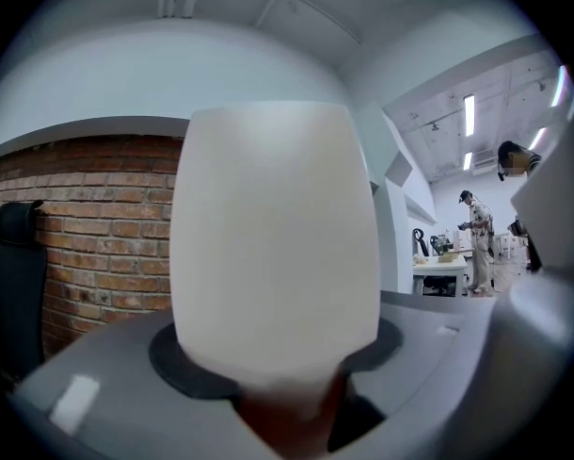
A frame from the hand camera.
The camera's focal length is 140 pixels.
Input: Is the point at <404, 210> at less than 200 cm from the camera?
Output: Yep
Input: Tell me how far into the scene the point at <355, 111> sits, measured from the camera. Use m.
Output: ~1.007 m
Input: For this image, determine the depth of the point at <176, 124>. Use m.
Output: ~0.317 m
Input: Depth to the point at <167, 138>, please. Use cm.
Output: ~37.9 cm
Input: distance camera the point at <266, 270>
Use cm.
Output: ~5.7 cm
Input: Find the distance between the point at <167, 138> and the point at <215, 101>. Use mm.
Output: ~233 mm
